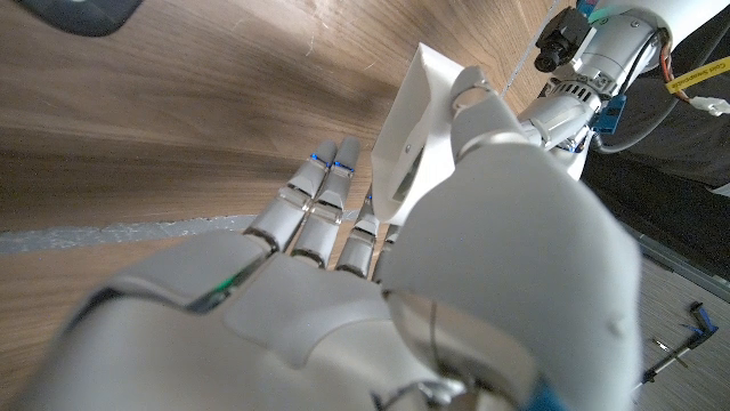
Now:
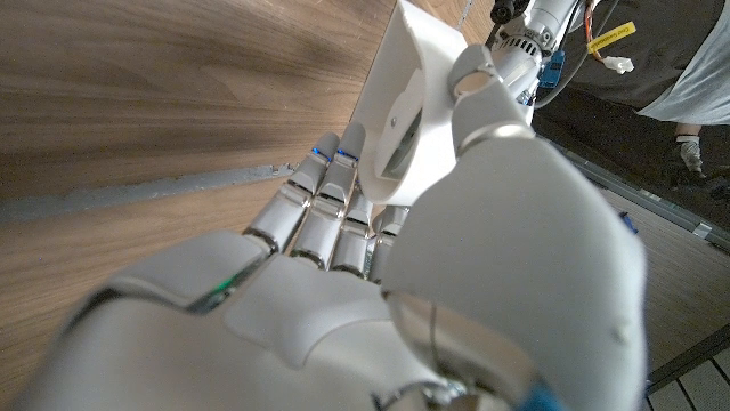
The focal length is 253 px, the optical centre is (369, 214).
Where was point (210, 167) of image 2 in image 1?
[242, 210]
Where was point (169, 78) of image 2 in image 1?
[217, 128]
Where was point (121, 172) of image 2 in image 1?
[157, 210]
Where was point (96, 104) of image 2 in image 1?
[147, 148]
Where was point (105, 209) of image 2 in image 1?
[136, 243]
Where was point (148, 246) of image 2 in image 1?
hidden
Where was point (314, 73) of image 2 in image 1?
[354, 130]
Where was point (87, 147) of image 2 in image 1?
[131, 186]
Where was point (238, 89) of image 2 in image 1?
[280, 141]
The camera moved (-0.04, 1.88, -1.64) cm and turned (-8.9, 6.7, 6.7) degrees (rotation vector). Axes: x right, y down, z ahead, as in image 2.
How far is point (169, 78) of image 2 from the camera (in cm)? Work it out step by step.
In image 1: (217, 128)
Lens distortion: small, but non-square pixels can throw off triangulation
Depth ~ 19.7 cm
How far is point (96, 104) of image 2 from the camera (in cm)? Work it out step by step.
In image 1: (147, 148)
Lens distortion: small, but non-square pixels can throw off triangulation
Depth ~ 17.3 cm
